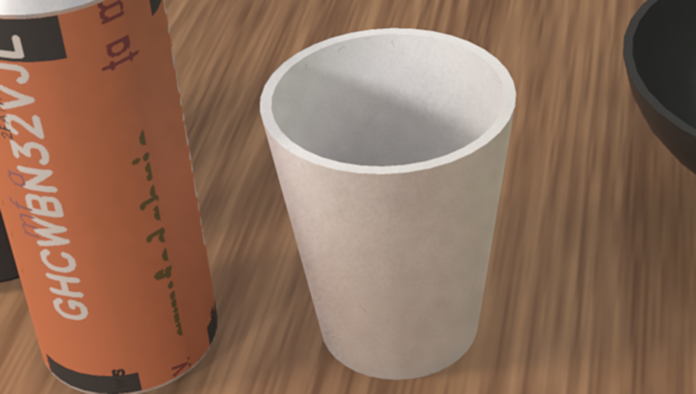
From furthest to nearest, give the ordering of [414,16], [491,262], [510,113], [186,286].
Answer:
[414,16]
[491,262]
[186,286]
[510,113]

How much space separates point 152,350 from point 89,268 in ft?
0.117

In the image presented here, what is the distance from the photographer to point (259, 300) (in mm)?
422

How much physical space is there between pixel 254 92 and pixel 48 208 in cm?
17.7

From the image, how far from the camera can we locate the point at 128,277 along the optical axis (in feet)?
1.188

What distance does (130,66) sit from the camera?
0.329 meters

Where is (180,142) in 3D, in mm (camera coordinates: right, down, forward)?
(-44, -14, 358)

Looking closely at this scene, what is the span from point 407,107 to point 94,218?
0.099 meters

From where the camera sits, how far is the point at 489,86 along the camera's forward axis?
0.370 meters

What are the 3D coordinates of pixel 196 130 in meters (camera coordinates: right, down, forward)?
(-0.055, -0.024, 0.495)

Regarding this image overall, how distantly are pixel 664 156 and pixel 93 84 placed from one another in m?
0.221

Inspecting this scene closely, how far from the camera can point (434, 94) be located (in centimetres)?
38.9

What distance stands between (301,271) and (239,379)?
0.162 ft

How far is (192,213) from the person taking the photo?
1.224 ft

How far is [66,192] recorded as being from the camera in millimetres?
342

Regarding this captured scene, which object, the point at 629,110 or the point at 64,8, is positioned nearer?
the point at 64,8

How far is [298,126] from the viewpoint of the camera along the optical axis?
381 mm

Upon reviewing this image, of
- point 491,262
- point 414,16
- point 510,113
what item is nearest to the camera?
point 510,113

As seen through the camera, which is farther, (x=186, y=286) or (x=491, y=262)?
(x=491, y=262)

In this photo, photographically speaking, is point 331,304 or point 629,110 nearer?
point 331,304

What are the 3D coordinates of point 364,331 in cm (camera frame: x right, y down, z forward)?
(0.4, 3.7, 37.9)

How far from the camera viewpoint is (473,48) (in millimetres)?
374

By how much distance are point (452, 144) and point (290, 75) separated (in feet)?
0.176
